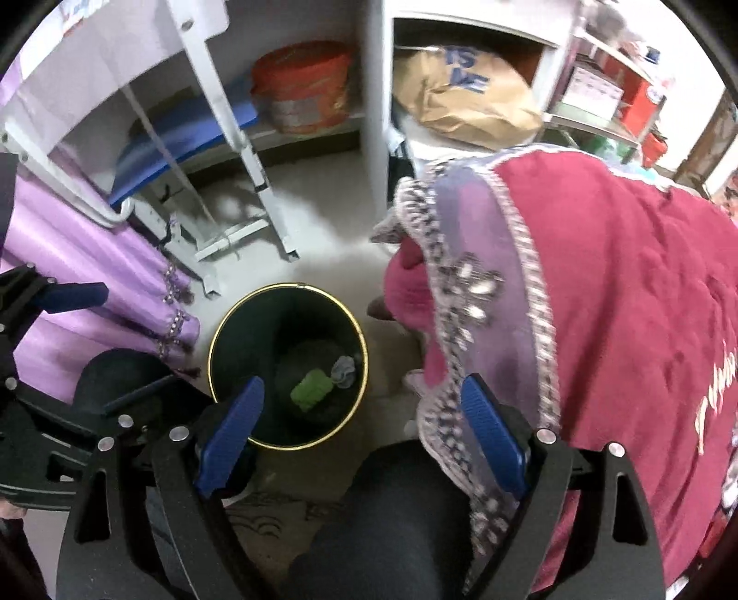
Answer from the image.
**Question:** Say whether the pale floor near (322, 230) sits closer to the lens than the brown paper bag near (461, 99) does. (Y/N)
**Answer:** N

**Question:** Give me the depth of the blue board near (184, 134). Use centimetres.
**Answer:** approx. 38.0 cm

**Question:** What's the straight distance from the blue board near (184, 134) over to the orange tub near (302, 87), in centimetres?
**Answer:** approx. 24.1 cm

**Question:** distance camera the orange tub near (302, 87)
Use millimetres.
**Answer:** approx. 417 mm

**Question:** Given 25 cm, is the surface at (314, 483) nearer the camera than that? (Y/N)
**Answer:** N

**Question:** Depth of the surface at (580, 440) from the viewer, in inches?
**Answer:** approx. 3.7 in

